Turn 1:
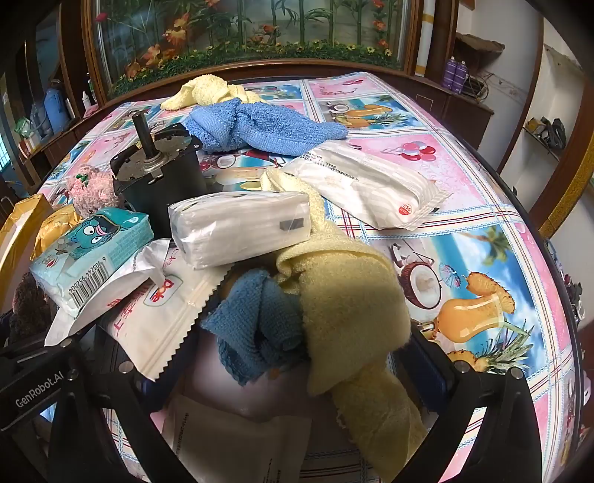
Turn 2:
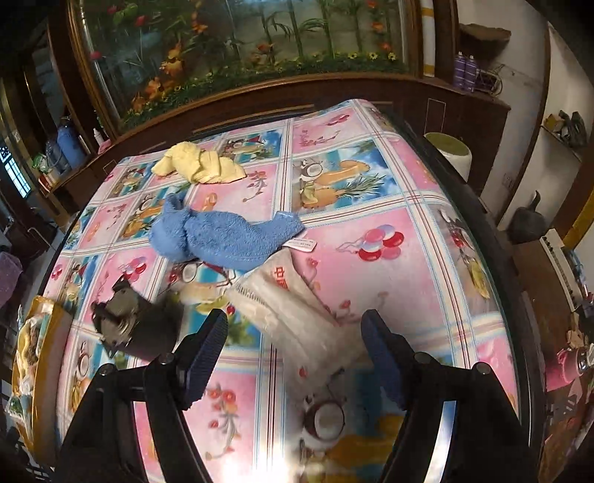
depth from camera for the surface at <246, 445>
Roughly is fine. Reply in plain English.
Depth: 126 millimeters.
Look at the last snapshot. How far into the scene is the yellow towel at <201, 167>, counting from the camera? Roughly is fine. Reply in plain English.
321 millimeters.
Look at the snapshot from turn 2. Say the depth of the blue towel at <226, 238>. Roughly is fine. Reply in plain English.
Estimated at 207 millimeters.
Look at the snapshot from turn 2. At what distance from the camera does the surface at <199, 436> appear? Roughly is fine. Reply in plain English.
Its depth is about 131 millimeters.
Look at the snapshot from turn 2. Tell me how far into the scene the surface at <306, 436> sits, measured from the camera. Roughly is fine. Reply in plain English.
Estimated at 127 millimeters.
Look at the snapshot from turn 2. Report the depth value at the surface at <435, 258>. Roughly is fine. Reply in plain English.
Around 173 millimeters.
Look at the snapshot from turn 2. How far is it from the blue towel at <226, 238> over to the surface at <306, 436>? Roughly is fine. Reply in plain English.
I get 182 millimeters.
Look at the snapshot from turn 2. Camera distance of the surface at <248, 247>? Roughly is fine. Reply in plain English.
209 millimeters.
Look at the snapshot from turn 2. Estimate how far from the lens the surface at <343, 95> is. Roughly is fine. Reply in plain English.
Close to 920 millimeters.
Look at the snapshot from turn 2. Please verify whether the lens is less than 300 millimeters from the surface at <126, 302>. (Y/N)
Y
